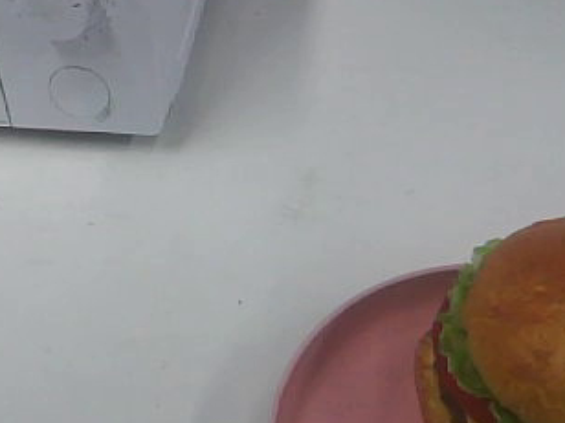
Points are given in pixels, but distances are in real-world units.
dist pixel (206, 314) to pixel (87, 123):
0.147 m
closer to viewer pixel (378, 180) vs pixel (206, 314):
Pixel (206, 314)
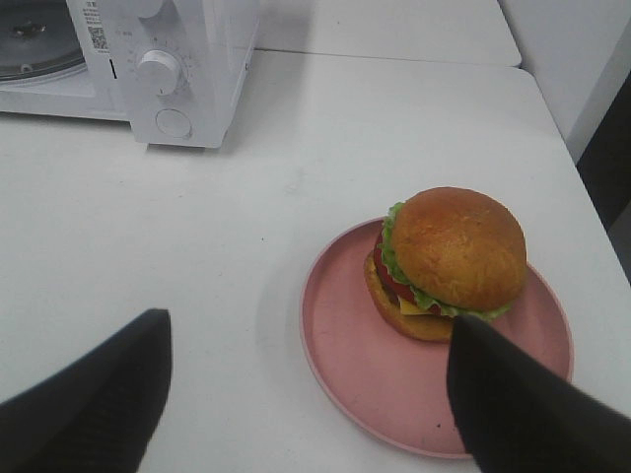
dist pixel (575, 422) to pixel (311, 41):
0.689 m
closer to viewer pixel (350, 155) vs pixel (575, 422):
Pixel (575, 422)
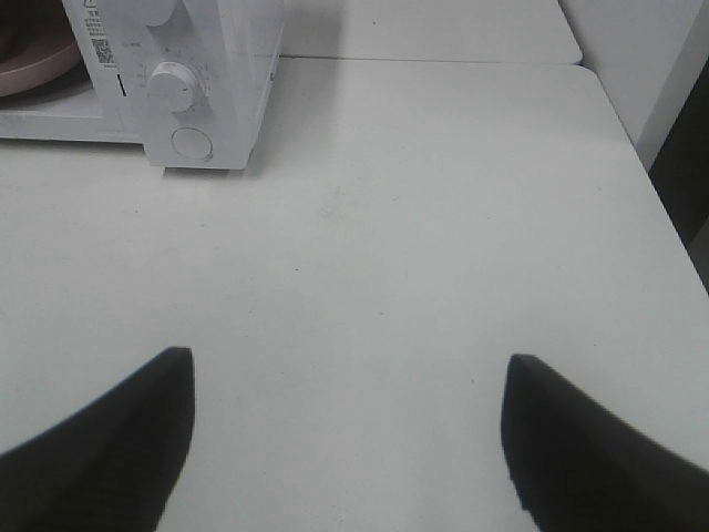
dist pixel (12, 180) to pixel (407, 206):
0.380 m
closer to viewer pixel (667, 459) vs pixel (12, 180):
Pixel (667, 459)
